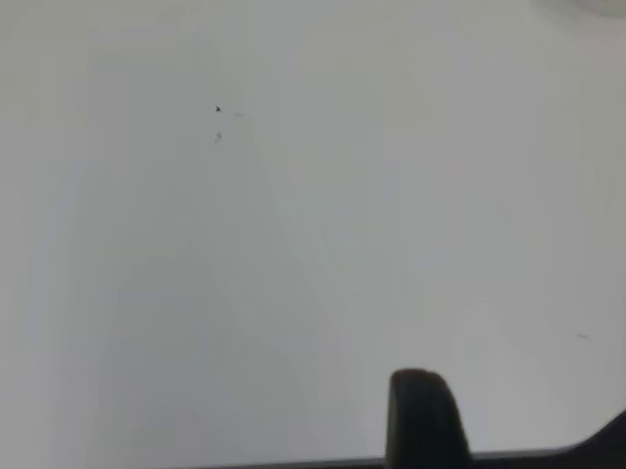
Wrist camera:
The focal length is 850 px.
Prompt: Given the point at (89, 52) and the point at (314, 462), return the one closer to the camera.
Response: the point at (314, 462)

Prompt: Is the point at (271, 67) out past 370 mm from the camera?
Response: yes

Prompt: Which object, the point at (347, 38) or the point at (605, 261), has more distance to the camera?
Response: the point at (347, 38)

